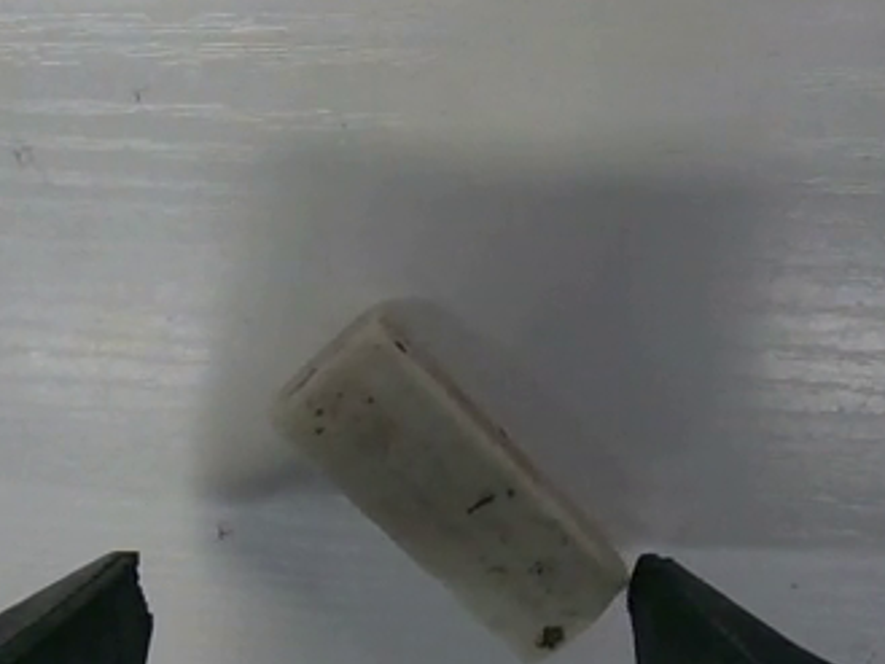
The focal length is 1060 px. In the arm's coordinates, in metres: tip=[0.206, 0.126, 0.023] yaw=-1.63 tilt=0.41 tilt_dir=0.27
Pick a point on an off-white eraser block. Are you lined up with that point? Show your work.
Off-white eraser block: at (437, 474)
Spot straight below the gripper: (400, 534)
Error right in the image ≈ 0.007 m
Error up in the image ≈ 0.016 m
Image right, in the arm's axes = (cos(yaw), sin(yaw)) = (cos(-1.63), sin(-1.63)) = (-0.059, -0.998)
Image up, in the arm's axes = (-sin(yaw), cos(yaw)) = (0.998, -0.059)
Move = error right × image right + error up × image up = 0.007 × (-0.059, -0.998) + 0.016 × (0.998, -0.059) = (0.016, -0.008) m
Goal = tip + move = (0.206, 0.126) + (0.016, -0.008) = (0.222, 0.118) m
Distance to move = √(0.016² + (-0.008)²) = 0.018 m
Lined up (within 0.02 m)? 0.018 < 0.02, so yes
